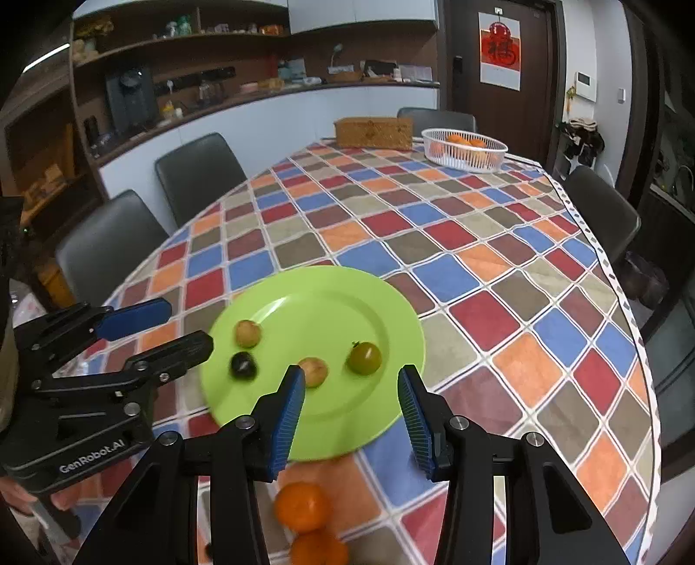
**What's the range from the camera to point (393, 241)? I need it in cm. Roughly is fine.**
Roughly 39 cm

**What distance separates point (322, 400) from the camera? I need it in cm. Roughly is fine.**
Roughly 22 cm

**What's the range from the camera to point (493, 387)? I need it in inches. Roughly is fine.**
Roughly 9 in

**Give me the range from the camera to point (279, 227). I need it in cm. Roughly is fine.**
Roughly 44 cm

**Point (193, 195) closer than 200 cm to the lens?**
Yep

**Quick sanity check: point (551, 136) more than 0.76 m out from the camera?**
Yep

